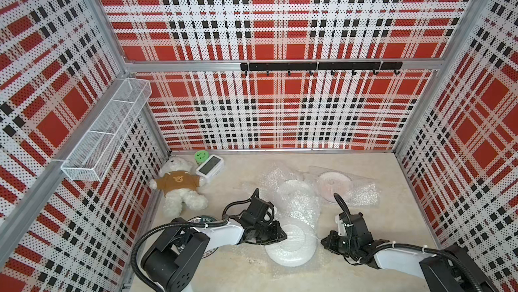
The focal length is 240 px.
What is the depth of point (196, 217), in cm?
96.9
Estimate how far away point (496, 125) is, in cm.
72.7
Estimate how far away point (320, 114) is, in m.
1.134
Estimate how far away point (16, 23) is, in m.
0.544
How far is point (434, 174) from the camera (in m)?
1.010
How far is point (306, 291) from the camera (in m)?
0.821
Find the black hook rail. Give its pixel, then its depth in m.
(288, 68), 0.901 m
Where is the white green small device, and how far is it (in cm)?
(207, 170), 110.0 cm
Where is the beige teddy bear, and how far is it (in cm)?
(181, 185), 102.4 cm
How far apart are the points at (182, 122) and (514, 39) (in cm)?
119.3
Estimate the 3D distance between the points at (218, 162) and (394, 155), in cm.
87.4
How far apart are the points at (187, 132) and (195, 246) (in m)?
0.834
